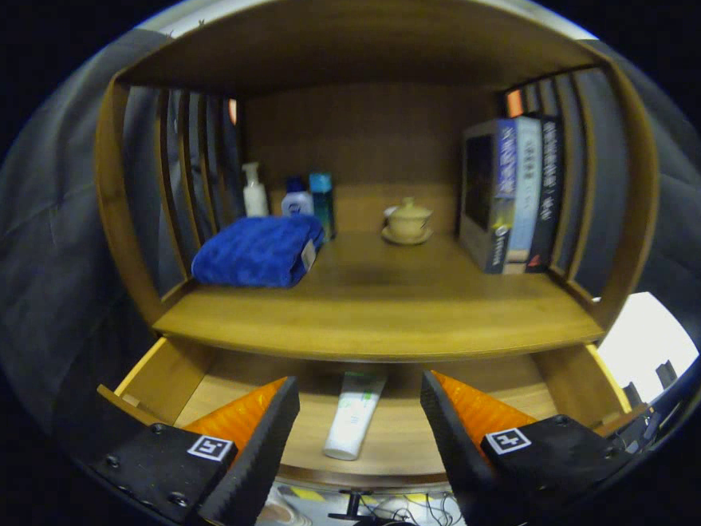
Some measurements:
1. Tell me the distance from the viewpoint to the countertop at column 382, row 308. No need to be exact.
Approx. 300 millimeters
2. From this vantage point, how far off is the spot at pixel column 542, row 325? No need to be exact.
Approx. 233 millimeters
3. Find the depth of the spot at pixel column 468, row 263. No need to be exact.
Approx. 410 millimeters
4. From the camera, how far is the spot at pixel column 210, row 251? No need to be exact.
Approx. 374 millimeters
5. Need the closer of the spot at pixel column 419, row 273 and the open drawer at column 160, row 376 to the camera.
The open drawer at column 160, row 376
6. What depth would a depth sensor at the camera report for the spot at pixel column 458, row 182? No need to be exact.
Approx. 518 millimeters
